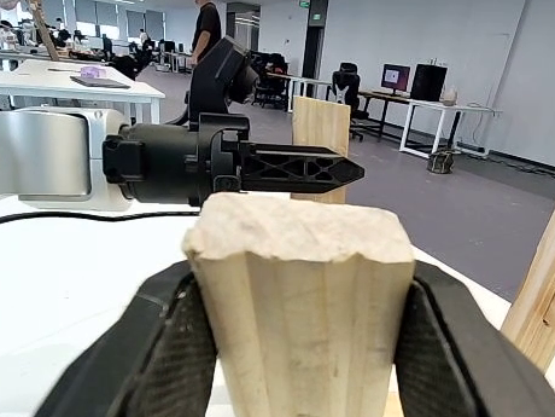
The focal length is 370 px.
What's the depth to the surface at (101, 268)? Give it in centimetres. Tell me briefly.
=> Its depth is about 43.0 cm.
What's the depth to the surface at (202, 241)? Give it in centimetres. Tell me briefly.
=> Its depth is about 7.6 cm.
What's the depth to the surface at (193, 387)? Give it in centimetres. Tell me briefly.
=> Its depth is about 7.3 cm.
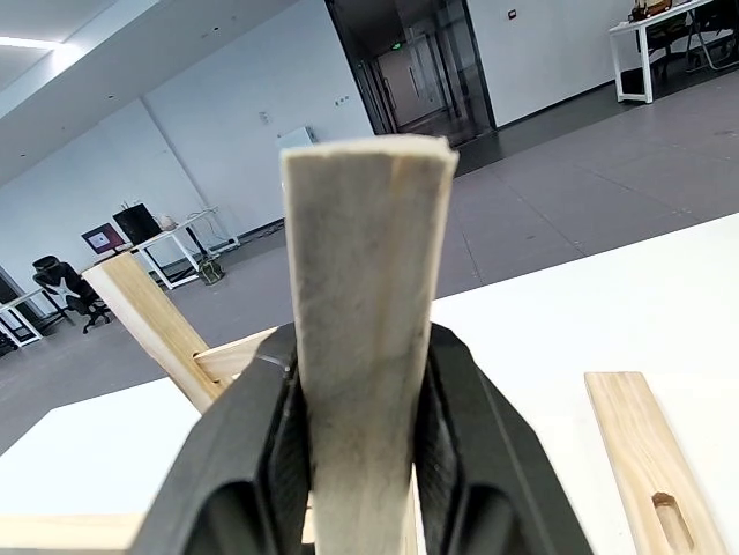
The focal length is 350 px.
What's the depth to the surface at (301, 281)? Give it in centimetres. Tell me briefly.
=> Its depth is about 6.0 cm.
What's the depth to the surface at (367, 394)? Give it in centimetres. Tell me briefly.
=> Its depth is about 6.7 cm.
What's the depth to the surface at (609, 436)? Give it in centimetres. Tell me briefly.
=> Its depth is about 22.3 cm.
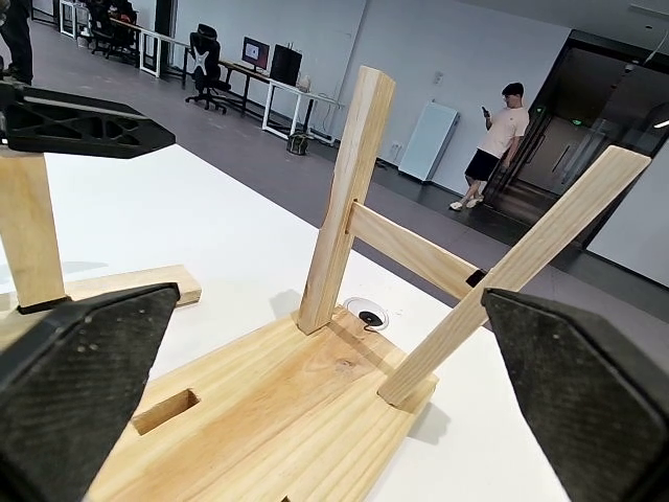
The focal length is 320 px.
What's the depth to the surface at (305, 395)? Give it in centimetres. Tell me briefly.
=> Its depth is about 23.0 cm.
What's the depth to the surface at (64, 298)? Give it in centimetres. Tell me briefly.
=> Its depth is about 23.2 cm.
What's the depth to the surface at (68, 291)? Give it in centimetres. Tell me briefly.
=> Its depth is about 24.1 cm.
